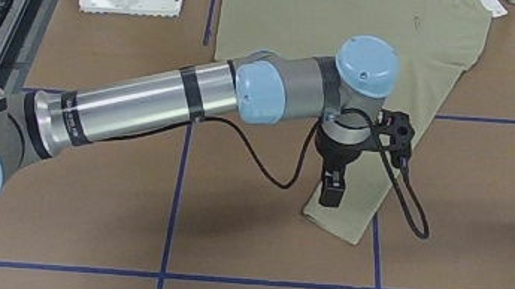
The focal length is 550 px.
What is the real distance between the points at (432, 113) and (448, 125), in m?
0.044
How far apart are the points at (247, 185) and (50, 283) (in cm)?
41.0
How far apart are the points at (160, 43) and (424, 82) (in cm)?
63.9
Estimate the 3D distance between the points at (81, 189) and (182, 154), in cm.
21.6
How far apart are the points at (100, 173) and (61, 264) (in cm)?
20.0
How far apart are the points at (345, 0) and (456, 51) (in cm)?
31.2
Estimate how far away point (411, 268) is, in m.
1.030
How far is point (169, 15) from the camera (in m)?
1.402
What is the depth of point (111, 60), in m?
1.318
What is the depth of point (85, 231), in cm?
106.7
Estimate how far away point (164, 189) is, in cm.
112.1
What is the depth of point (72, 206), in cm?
109.7
